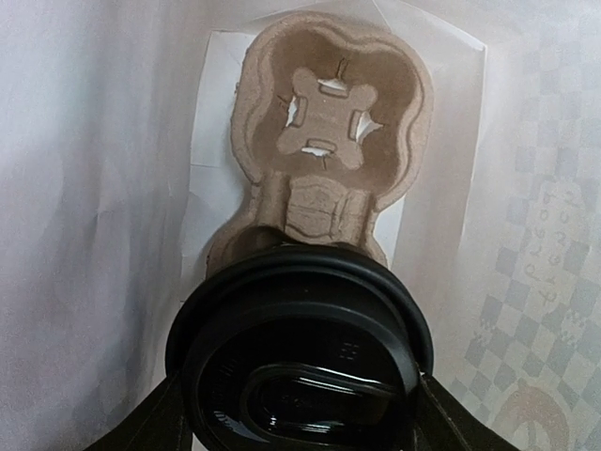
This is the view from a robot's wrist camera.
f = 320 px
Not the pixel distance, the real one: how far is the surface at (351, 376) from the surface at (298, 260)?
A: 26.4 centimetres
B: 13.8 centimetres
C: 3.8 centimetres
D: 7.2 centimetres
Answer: C: 3.8 centimetres
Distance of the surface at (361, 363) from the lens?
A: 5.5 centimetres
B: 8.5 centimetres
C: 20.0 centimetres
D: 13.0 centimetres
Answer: B: 8.5 centimetres
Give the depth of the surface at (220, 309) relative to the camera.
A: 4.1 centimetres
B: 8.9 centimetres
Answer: B: 8.9 centimetres
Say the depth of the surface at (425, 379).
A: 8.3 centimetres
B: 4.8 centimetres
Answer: A: 8.3 centimetres
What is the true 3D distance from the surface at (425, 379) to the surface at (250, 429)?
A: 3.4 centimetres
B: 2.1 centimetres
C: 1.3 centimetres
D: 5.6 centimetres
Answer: D: 5.6 centimetres
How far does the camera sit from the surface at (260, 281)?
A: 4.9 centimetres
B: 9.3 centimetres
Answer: B: 9.3 centimetres
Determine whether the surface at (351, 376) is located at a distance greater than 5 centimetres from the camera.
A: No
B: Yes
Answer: B: Yes
